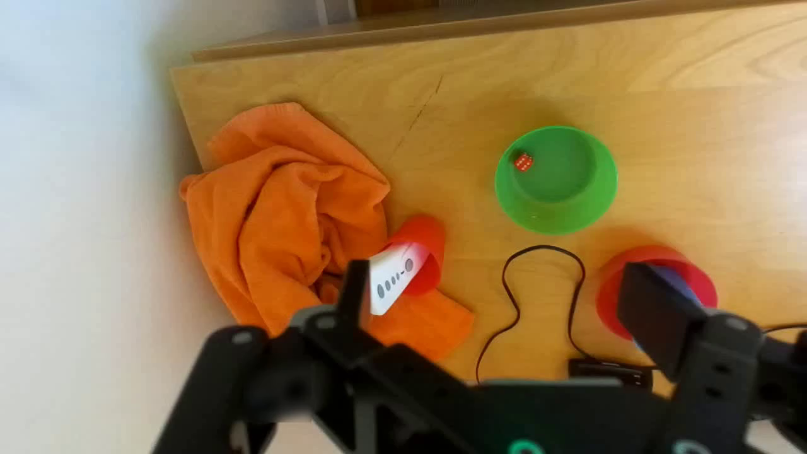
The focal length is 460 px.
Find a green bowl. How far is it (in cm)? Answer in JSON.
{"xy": [556, 197], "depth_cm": 52.2}
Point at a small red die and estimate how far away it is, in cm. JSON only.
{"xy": [525, 159], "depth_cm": 49.3}
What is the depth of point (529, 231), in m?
0.50
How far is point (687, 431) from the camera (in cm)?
7.2
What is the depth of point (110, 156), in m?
0.53
